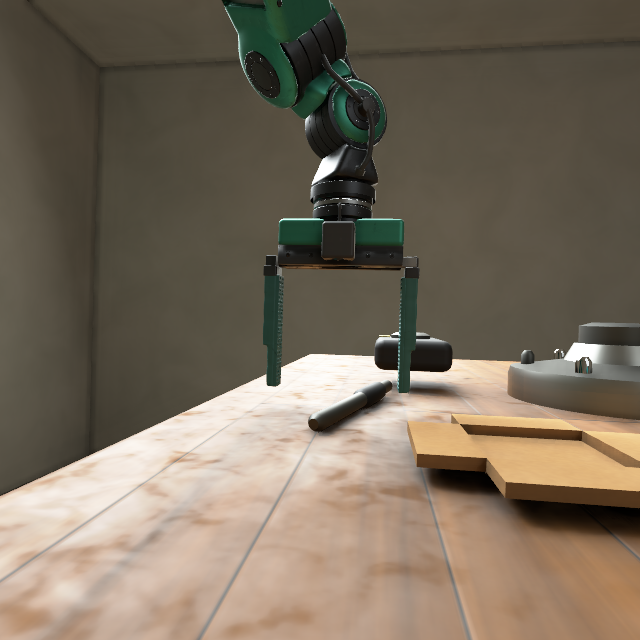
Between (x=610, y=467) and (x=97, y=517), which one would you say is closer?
(x=97, y=517)

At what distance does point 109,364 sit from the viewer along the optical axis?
9.507 ft

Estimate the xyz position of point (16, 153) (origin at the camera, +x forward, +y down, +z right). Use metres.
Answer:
(2.274, -0.838, -1.527)

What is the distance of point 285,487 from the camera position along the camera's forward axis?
0.842 ft

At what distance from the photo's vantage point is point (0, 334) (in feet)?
7.241

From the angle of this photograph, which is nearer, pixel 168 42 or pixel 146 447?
pixel 146 447

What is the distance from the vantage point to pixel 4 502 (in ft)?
0.741

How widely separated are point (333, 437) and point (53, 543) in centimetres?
22.0

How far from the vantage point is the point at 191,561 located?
0.176m

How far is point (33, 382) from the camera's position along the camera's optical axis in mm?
2427

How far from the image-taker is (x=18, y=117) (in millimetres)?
2280

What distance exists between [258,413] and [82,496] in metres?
0.229

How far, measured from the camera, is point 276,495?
245mm

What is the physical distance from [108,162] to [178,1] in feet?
3.525

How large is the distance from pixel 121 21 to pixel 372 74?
1.421 meters

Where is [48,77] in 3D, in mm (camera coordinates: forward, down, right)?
(2476, -1328, -1487)

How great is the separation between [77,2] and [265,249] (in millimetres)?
1570

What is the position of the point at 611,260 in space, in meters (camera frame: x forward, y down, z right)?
(2.514, -0.331, 1.621)

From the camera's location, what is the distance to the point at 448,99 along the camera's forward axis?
2.633 meters

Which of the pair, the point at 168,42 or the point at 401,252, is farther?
the point at 168,42

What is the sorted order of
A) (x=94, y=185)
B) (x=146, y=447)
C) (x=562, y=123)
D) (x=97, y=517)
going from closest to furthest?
(x=97, y=517)
(x=146, y=447)
(x=562, y=123)
(x=94, y=185)

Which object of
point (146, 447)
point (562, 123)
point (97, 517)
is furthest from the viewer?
point (562, 123)

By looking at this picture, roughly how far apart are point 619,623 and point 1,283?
265.3 cm
